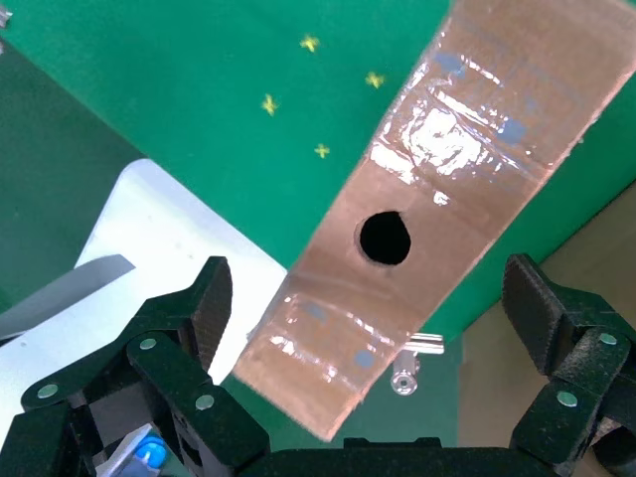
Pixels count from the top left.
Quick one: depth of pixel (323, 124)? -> Somewhere near 0.394 m.
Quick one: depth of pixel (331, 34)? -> Somewhere near 0.362 m.
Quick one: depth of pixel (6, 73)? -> Somewhere near 0.494 m.
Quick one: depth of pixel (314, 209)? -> Somewhere near 0.431 m.
